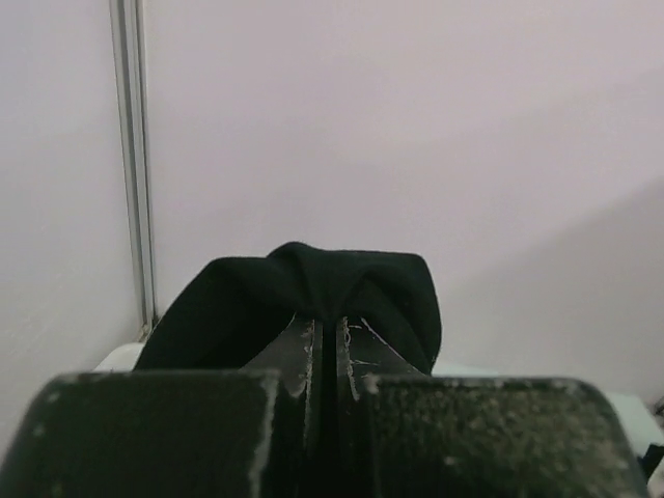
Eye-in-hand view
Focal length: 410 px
So how far away from us is the black cloth at pixel [311, 281] in this picture? Round it. Reply in plain English.
From where the picture was taken, the black cloth at pixel [311, 281] is about 13 centimetres away.
How far is the surface at [437, 138] beyond the surface at [32, 199] as seen from the camera? Round it. Reply in plain English.
The offset in depth of the surface at [437, 138] relative to the surface at [32, 199] is 17 centimetres.
Looking at this photo, what's the depth of the surface at [415, 180]? Round it. Reply in plain English.
The surface at [415, 180] sits 68 centimetres from the camera.
Which of the surface at [349, 240] and the surface at [106, 130] is at the front, depth-wise? Reply in plain English.
Between the surface at [349, 240] and the surface at [106, 130], the one that comes first in depth is the surface at [106, 130].
Which one is closer to the lens, the surface at [559, 89] or the surface at [421, 248], in this image? Reply in plain English.
Of the surface at [559, 89] and the surface at [421, 248], the shallower in depth is the surface at [559, 89].
